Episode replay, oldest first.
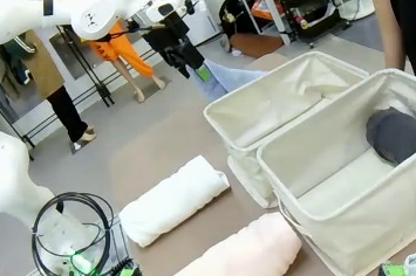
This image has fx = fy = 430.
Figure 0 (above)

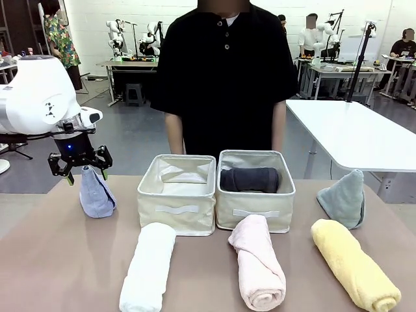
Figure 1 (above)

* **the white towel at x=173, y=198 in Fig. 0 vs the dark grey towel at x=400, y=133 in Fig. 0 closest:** dark grey towel
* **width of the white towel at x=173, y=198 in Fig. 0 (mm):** 88
